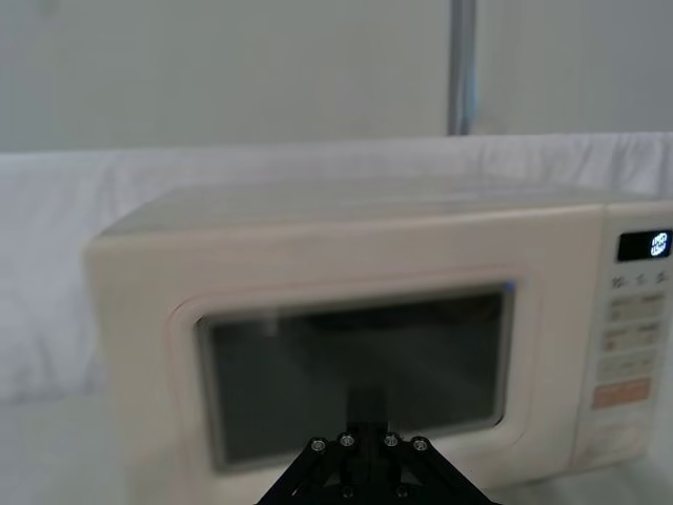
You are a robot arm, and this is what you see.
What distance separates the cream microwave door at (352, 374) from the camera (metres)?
0.296
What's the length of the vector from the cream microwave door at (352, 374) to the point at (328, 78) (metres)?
0.650
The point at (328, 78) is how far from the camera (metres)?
0.791
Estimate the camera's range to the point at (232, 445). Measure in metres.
0.290
